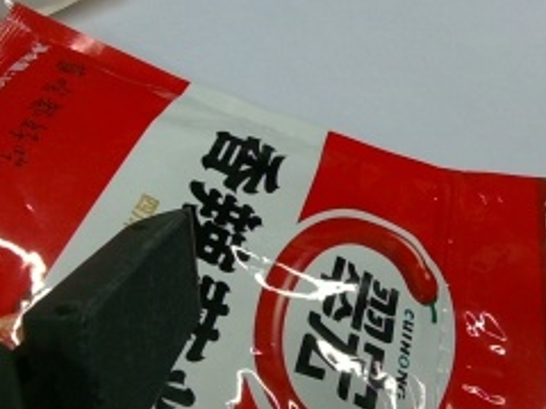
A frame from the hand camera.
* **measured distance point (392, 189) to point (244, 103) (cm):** 6.8
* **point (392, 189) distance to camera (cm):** 18.7
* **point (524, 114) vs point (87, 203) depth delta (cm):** 8.1
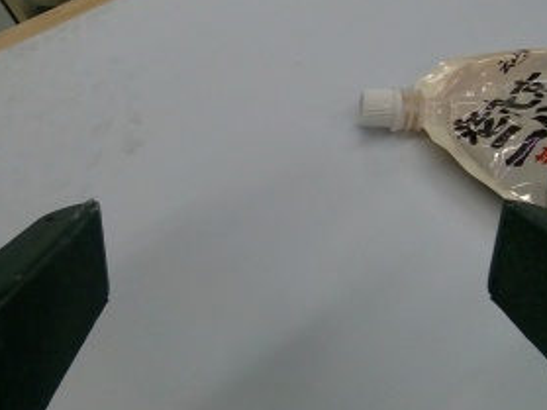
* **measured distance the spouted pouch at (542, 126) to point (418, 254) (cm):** 7.3
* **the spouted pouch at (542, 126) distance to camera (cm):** 17.5
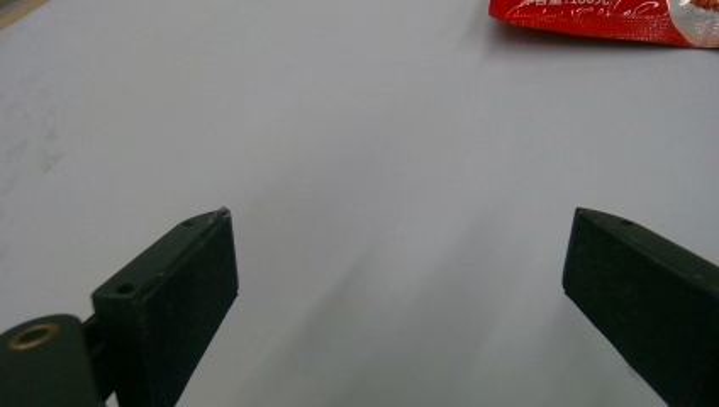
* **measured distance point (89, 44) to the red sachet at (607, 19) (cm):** 31.7
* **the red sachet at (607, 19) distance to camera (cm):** 16.5
